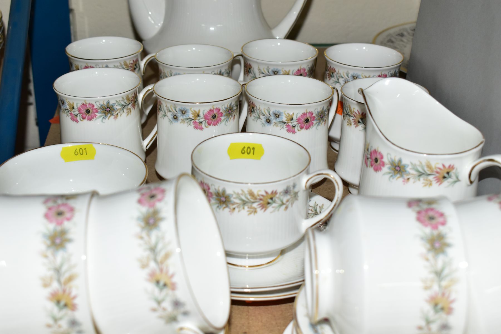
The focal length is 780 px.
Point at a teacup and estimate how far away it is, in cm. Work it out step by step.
Position in the image: (259, 193)
Edge pixels: (221, 135), (290, 244)
Size in the image = √((290 - 221)² + (244 - 135)²) = 129 px
Real size ≈ 8.8 cm
Distance from the camera = focal length × real size / size in the image = 780 × 8.8 / 129 = 53.2 cm
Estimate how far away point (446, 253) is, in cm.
43.1
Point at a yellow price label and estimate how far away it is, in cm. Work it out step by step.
Position in the image: (245, 150)
Edge pixels: (228, 150), (264, 151)
Size in the image = √((264 - 228)² + (151 - 150)²) = 36 px
Real size ≈ 2.7 cm
Distance from the camera = focal length × real size / size in the image = 780 × 2.7 / 36 = 58.5 cm
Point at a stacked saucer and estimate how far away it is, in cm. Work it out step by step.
Position in the image: (276, 270)
Edge pixels: (246, 300), (329, 201)
Size in the image = √((329 - 246)² + (300 - 201)²) = 129 px
Real size ≈ 9.1 cm
Distance from the camera = focal length × real size / size in the image = 780 × 9.1 / 129 = 55.0 cm
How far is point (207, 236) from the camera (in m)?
0.479
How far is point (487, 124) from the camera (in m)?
0.561
